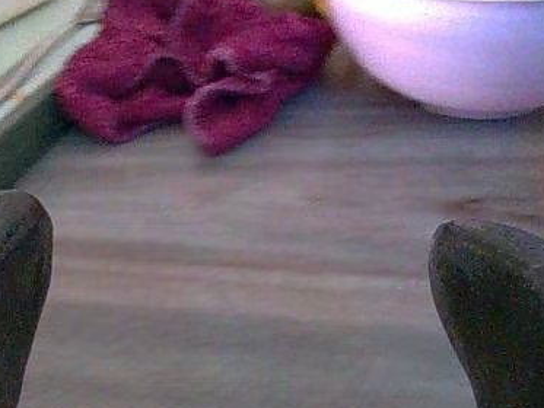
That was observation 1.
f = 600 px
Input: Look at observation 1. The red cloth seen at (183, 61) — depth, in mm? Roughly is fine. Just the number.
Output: 261
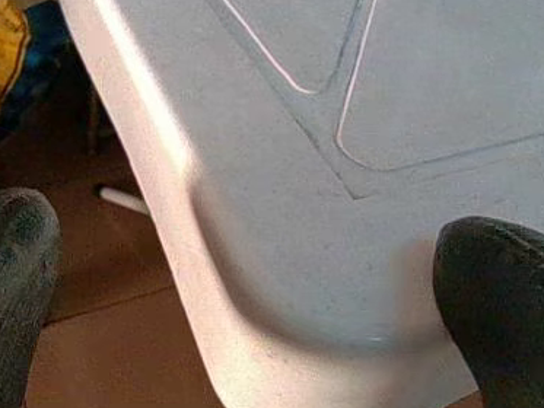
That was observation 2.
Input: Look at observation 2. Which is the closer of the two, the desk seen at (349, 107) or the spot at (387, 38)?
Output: desk seen at (349, 107)
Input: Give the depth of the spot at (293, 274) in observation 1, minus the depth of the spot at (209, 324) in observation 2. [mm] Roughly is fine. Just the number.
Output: 61
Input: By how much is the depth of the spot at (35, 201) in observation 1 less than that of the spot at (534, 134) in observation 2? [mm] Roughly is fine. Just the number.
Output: 54
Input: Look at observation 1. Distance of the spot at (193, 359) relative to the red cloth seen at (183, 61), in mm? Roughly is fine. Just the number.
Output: 149
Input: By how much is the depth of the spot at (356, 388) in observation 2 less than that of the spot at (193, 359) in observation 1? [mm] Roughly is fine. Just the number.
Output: 52
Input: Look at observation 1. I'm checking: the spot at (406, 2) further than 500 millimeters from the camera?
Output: No
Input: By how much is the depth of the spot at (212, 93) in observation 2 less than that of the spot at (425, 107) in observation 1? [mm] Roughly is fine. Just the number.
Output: 113
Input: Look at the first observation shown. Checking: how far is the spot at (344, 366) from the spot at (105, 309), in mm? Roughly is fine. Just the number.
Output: 71
